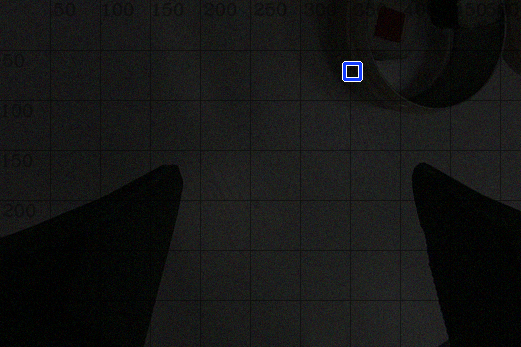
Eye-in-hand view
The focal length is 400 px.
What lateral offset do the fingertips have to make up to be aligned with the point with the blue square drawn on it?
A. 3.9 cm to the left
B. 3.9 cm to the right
B.
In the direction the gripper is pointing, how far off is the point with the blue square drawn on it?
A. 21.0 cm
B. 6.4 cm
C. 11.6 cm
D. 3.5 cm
C.
